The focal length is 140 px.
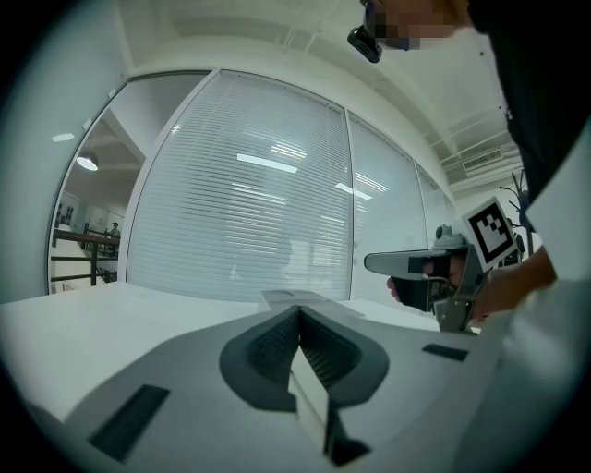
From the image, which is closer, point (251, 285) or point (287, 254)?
point (251, 285)

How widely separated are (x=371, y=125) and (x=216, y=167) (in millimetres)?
1383

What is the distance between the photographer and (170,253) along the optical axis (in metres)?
0.446

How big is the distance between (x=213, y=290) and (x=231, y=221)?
29.6 cm

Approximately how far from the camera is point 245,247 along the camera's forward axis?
568 millimetres

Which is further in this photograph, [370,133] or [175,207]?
[370,133]

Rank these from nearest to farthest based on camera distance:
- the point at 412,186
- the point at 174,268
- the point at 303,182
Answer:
the point at 174,268 < the point at 303,182 < the point at 412,186

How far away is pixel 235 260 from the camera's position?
0.546 meters

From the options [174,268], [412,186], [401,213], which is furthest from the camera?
[412,186]

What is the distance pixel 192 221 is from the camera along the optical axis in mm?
496

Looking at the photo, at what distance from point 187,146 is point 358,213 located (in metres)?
1.005

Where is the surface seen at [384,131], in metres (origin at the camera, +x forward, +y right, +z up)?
(1.086, 0.895, 1.064)

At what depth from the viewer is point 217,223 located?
535 mm

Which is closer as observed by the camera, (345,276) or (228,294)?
(228,294)

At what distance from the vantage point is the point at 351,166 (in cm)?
84.9

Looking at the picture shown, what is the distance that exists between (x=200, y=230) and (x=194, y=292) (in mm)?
254

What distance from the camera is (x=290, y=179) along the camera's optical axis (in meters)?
0.682

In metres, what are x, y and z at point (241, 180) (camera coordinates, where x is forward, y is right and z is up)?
(0.591, -0.252, 0.254)

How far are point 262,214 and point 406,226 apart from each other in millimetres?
1169

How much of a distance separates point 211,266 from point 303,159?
2.326 ft

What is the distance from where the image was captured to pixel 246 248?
56.8 centimetres

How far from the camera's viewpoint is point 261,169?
633mm

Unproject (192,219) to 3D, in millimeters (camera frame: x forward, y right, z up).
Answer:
(497, -429, 68)
